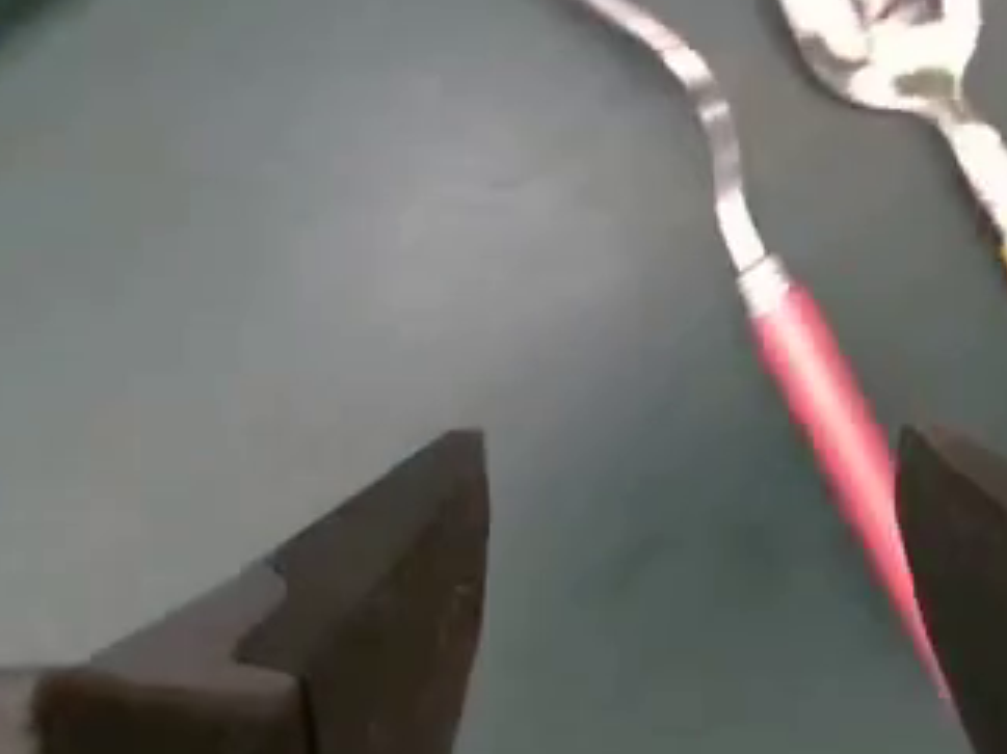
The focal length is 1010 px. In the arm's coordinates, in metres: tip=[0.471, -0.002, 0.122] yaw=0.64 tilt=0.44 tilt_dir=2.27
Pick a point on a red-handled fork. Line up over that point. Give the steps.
Red-handled fork: at (762, 303)
Where the gripper would land: (659, 430)
Error right in the picture: about 0.022 m
Error up in the picture: about 0.028 m
Picture right, in the arm's axes = (cos(yaw), sin(yaw)) = (cos(0.64), sin(0.64)) = (0.802, 0.597)
Picture up, in the arm's axes = (-sin(yaw), cos(yaw)) = (-0.597, 0.802)
Move = error right * picture right + error up * picture up = 0.022 * (0.802, 0.597) + 0.028 * (-0.597, 0.802) = (0.001, 0.036) m
Goal = tip + move = (0.471, -0.002) + (0.001, 0.036) = (0.472, 0.034) m
Distance to move = sqrt(0.001^2 + 0.036^2) = 0.036 m
Lined up before the move (within 0.02 m)? 0.036 >= 0.02, so no
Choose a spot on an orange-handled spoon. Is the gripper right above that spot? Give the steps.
Orange-handled spoon: at (961, 132)
Where the gripper would land: (659, 430)
Error right in the picture: about 0.069 m
Error up in the picture: about 0.067 m
Picture right, in the arm's axes = (cos(yaw), sin(yaw)) = (cos(0.64), sin(0.64)) = (0.802, 0.597)
Picture up, in the arm's axes = (-sin(yaw), cos(yaw)) = (-0.597, 0.802)
Move = error right * picture right + error up * picture up = 0.069 * (0.802, 0.597) + 0.067 * (-0.597, 0.802) = (0.015, 0.095) m
Goal = tip + move = (0.471, -0.002) + (0.015, 0.095) = (0.486, 0.093) m
Distance to move = sqrt(0.015^2 + 0.095^2) = 0.096 m
Lined up (within 0.02 m)? 0.096 >= 0.02, so no
